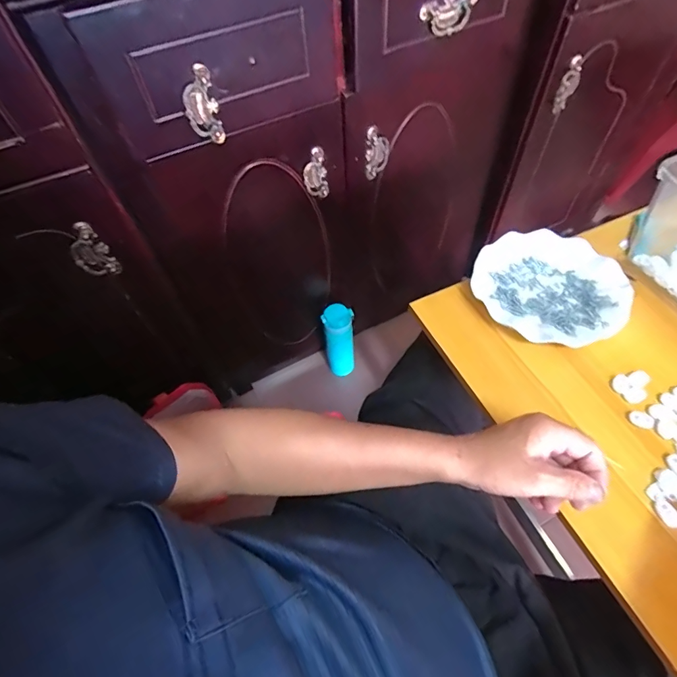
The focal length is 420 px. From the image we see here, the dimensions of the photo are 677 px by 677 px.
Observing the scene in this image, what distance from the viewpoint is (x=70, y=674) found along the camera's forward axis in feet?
0.530

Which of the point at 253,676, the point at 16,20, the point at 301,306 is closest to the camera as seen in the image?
the point at 253,676

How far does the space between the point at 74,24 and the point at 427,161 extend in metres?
0.540

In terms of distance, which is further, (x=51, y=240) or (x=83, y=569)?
(x=51, y=240)

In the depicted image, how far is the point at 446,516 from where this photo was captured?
45.1 cm

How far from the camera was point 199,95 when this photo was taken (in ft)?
1.604

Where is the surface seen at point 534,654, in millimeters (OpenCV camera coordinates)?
(177, 285, 377)

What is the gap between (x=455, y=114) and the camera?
695mm

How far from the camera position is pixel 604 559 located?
382mm

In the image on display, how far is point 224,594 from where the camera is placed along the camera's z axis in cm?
23.8

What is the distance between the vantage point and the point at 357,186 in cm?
73.4

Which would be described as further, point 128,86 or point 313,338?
point 313,338

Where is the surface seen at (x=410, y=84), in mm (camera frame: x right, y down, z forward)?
(108, -379, 624)

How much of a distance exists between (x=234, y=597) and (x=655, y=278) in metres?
0.593

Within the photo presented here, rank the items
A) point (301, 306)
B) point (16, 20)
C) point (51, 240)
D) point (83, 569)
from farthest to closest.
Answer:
point (301, 306)
point (51, 240)
point (16, 20)
point (83, 569)

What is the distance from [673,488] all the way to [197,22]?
2.219 feet

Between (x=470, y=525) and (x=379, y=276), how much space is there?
0.586 metres

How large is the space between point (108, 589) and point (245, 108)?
1.736 ft

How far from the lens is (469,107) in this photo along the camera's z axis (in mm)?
697

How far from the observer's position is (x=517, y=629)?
38.7cm

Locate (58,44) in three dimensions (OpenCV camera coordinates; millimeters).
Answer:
(-269, -283, 402)

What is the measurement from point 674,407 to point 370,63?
56.5 cm

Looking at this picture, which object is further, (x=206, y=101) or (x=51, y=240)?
(x=51, y=240)
